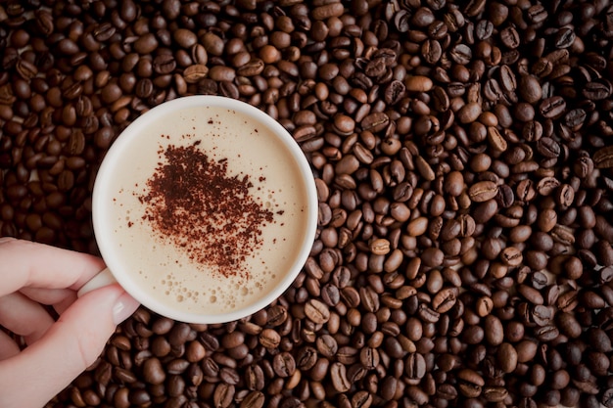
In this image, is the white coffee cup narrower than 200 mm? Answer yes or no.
Yes
